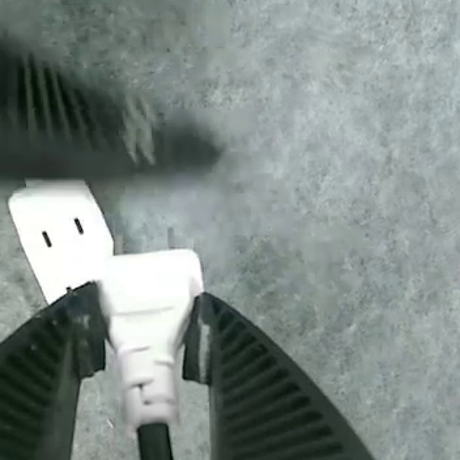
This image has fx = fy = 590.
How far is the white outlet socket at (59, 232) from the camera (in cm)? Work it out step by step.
Physical size ≈ 2.9 cm
Endpoints: (24, 248), (102, 214)
Size in the image = √((102 − 24)² + (248 − 214)²) = 85 px
Depth = focal length × physical size / size in the image = 590 × 2.9 / 85 = 20.1 cm
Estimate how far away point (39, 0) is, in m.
0.208
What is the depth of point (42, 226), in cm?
20.5
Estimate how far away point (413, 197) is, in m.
0.255
